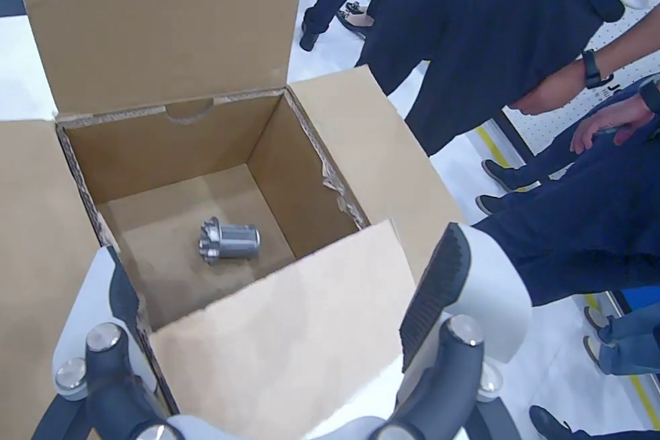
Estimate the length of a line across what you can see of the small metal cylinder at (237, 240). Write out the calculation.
Physical size ≈ 7.0 cm
Endpoints: (199, 240), (259, 240)
Apparent size = 259 - 199 = 60 px
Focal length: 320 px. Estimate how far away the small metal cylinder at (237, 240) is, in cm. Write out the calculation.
Depth = focal length * physical size / apparent size = 320 * 7.0 / 60 = 37.3 cm
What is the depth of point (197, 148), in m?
0.38
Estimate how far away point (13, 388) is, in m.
0.16
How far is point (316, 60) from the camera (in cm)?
159.5
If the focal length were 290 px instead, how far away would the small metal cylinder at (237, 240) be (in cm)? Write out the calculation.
Depth = focal length * physical size / apparent size = 290 * 7.0 / 60 = 33.8 cm
